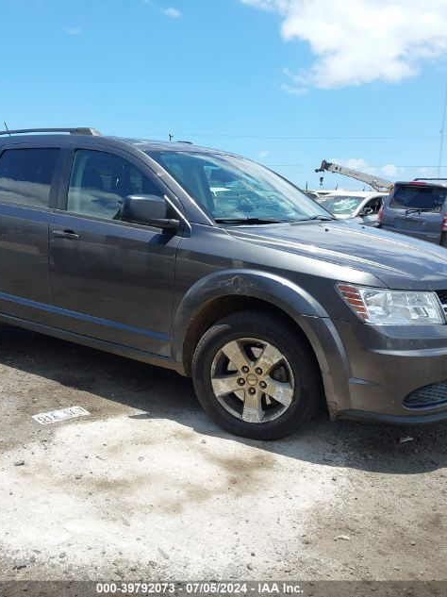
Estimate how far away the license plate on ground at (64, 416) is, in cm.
432.4
